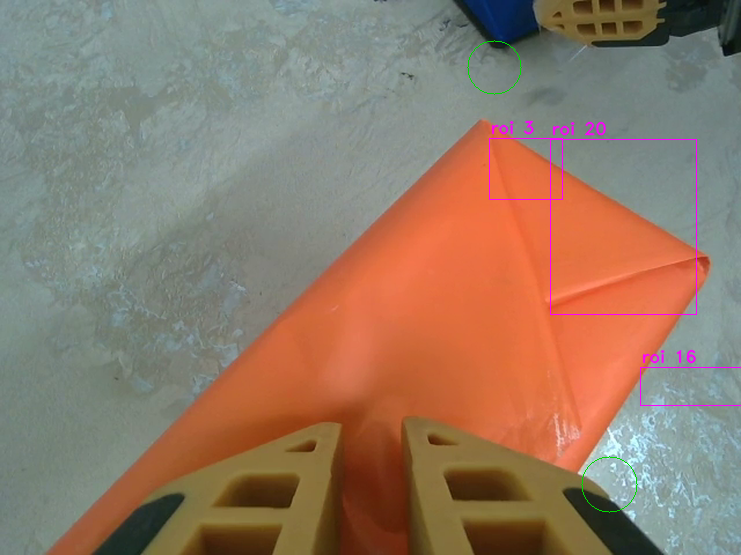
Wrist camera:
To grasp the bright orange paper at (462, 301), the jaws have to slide right.
